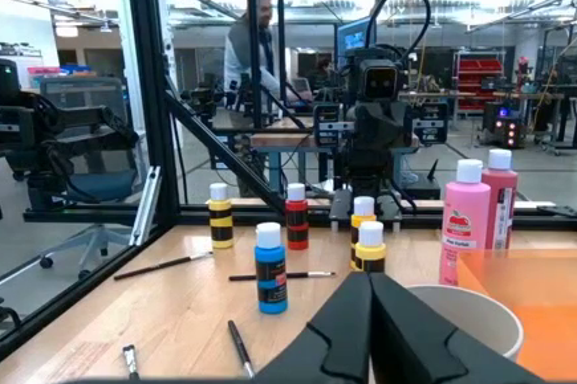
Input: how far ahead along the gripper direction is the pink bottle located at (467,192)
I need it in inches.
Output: 14.4 in more.
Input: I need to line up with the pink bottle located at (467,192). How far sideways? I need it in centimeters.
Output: Estimate: 14.1 cm right.
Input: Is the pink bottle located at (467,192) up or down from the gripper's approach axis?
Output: It's down in the gripper's frame.
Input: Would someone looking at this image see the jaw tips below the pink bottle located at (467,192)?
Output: Yes.
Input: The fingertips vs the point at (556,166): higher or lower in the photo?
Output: The fingertips are lower in the photo.
